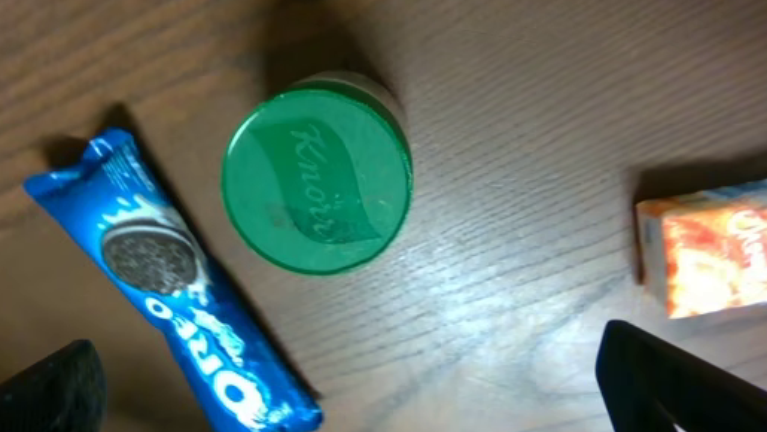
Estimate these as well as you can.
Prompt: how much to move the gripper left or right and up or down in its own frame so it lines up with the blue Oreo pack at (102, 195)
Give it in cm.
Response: Shift 11.7 cm left and 2.5 cm down.

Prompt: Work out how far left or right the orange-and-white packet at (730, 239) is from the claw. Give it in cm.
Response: My estimate is 17.1 cm right.

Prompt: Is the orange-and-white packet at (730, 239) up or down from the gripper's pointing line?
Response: The gripper should go down.

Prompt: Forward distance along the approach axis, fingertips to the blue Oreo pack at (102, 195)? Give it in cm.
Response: 14.1 cm in the pointing direction.

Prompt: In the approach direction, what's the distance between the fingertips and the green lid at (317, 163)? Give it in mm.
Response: Roughly 78 mm ahead of the tips.

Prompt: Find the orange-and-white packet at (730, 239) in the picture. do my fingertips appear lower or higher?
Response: In the picture, the fingertips appear lower than the orange-and-white packet at (730, 239).

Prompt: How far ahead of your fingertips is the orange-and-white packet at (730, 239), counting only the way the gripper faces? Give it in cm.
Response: About 11.4 cm along the axis.

